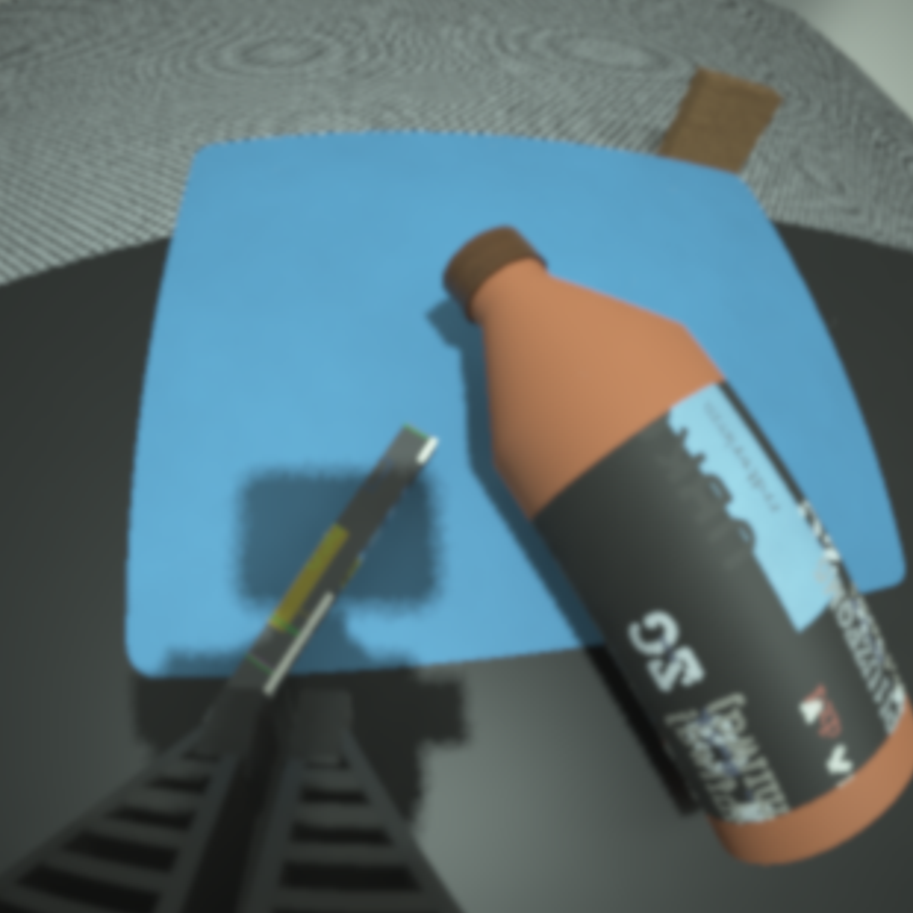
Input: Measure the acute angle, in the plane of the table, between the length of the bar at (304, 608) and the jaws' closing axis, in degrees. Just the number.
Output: 58
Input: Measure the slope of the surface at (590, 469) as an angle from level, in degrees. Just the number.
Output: 52
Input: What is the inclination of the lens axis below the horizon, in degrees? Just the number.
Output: 65
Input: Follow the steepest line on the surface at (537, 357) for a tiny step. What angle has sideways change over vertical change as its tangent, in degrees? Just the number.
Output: 39
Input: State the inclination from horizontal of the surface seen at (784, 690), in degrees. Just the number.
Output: 31
